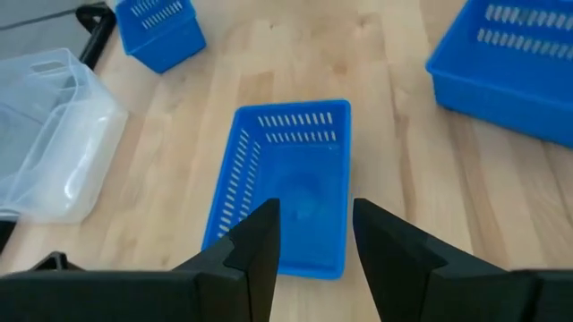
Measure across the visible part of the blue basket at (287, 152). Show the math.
Real size: about 11.2 cm
Edge pixels: (217, 181), (348, 190)
Size in the image = sqrt((348 - 217)^2 + (190 - 181)^2) = 131 px
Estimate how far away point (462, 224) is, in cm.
23.8
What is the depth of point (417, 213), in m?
0.25
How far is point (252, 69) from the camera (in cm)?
39.4
